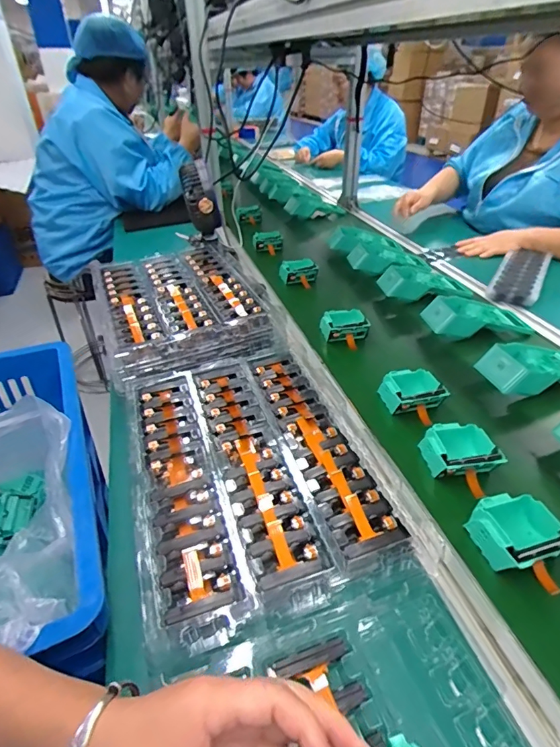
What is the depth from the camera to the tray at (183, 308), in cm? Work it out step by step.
Edges: (104, 341), (267, 311)
Real size across the view ~ 28.9 cm
Apparent size = sqrt((267 - 104)**2 + (341 - 311)**2) = 166 px
Focal length ~ 430 px
Depth = focal length * real size / apparent size = 430 * 28.9 / 166 = 74.9 cm
